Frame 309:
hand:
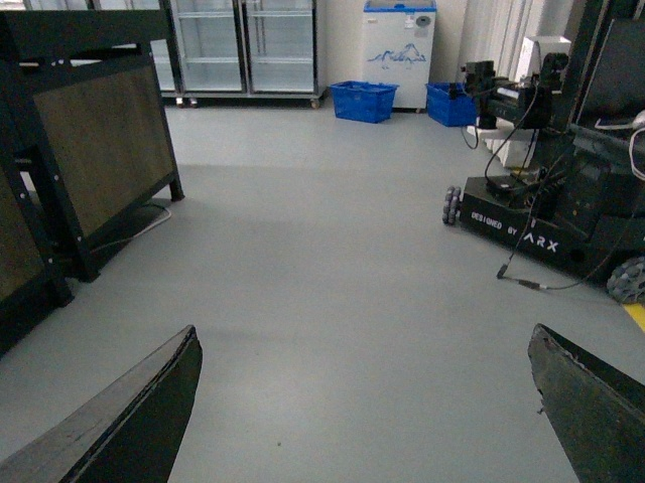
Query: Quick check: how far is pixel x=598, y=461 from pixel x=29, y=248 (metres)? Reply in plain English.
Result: The direct distance between pixel x=598, y=461 and pixel x=29, y=248 works out to 1.241 metres.
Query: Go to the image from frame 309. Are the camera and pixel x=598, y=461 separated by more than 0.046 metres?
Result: Yes.
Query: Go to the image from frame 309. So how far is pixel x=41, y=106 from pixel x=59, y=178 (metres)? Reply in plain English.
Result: Between pixel x=41, y=106 and pixel x=59, y=178, the distance is 0.185 metres.
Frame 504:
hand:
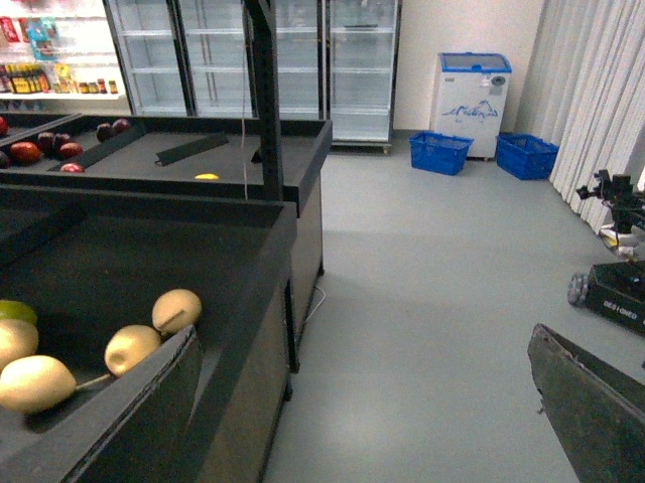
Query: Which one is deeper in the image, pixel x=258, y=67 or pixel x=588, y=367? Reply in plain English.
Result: In terms of distance to the camera, between pixel x=588, y=367 and pixel x=258, y=67 the larger belongs to pixel x=258, y=67.
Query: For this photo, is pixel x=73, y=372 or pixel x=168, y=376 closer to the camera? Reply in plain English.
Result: Between pixel x=73, y=372 and pixel x=168, y=376, the one more in the foreground is pixel x=168, y=376.
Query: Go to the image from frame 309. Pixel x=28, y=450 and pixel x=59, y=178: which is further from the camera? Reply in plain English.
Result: Of pixel x=28, y=450 and pixel x=59, y=178, the more distant from the viewpoint is pixel x=59, y=178.
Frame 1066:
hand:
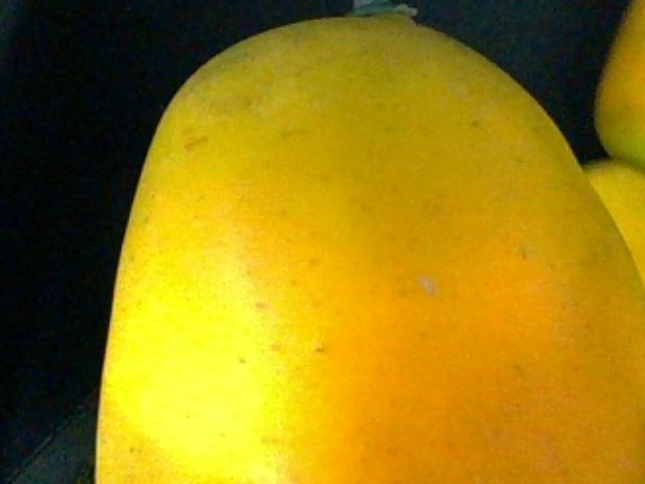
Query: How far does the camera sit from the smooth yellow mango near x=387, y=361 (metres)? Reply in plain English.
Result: Relative to the camera, the smooth yellow mango near x=387, y=361 sits at a depth of 0.065 metres.
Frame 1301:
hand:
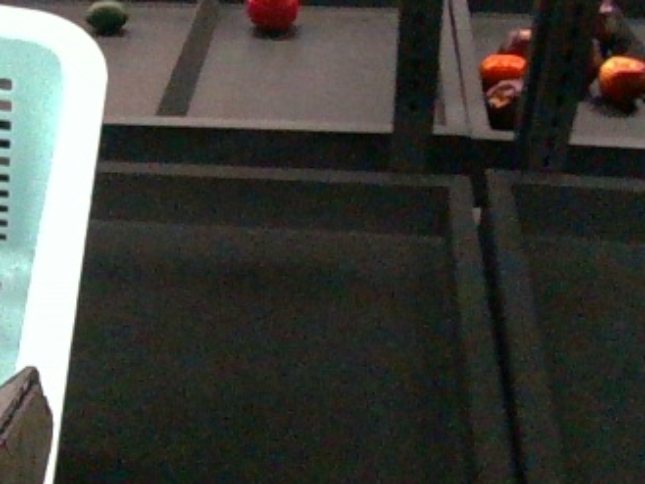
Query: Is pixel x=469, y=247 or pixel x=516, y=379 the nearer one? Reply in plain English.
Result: Measured from the camera, the closer of pixel x=469, y=247 and pixel x=516, y=379 is pixel x=516, y=379.
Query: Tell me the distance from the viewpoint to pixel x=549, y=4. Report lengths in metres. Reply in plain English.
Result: From where the picture was taken, pixel x=549, y=4 is about 0.788 metres away.
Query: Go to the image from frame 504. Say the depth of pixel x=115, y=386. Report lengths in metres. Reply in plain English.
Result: Relative to the camera, pixel x=115, y=386 sits at a depth of 0.075 metres.
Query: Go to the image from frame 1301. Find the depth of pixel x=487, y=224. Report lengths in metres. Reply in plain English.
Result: Pixel x=487, y=224 appears at a camera distance of 0.810 metres.
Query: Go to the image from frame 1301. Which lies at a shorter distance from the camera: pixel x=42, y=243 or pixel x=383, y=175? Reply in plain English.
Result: Looking at pixel x=42, y=243 and pixel x=383, y=175, what sits nearer the lens is pixel x=42, y=243.
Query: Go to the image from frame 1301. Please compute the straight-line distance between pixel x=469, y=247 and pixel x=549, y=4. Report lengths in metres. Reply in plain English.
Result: The distance separating pixel x=469, y=247 and pixel x=549, y=4 is roughly 0.260 metres.
